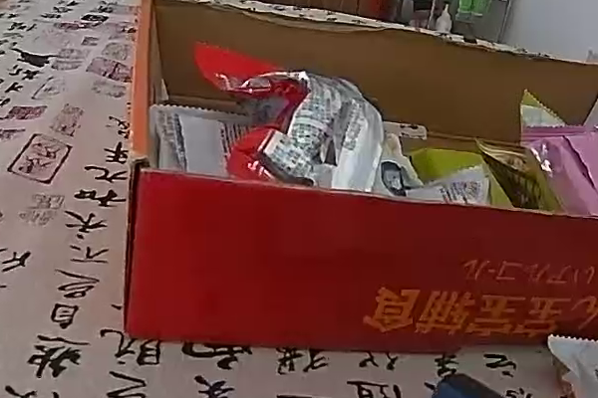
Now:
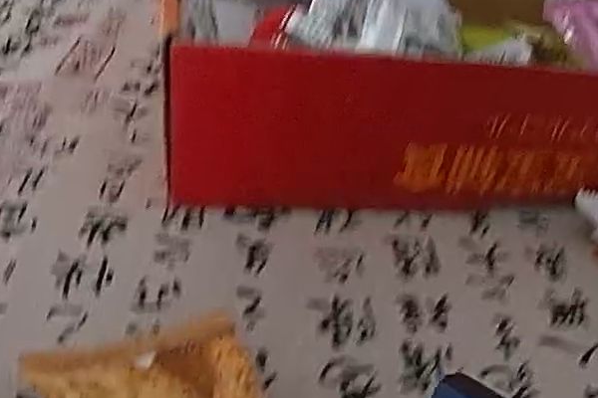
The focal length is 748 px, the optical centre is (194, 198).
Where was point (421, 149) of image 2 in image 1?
[394, 292]
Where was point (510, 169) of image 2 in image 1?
[483, 311]
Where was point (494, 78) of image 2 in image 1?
[474, 219]
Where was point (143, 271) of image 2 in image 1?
out of view
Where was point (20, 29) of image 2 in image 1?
out of view
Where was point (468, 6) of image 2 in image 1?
[436, 123]
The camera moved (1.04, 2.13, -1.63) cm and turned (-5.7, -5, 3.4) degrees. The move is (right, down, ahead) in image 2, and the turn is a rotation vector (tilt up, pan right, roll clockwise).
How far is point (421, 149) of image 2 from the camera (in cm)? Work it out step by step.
Same point in image 1: (394, 292)
Lens distortion: too large to triangulate
Depth: about 27.2 cm
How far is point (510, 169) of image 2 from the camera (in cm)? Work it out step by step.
Same point in image 1: (483, 311)
Lens distortion: too large to triangulate
Depth: about 27.7 cm
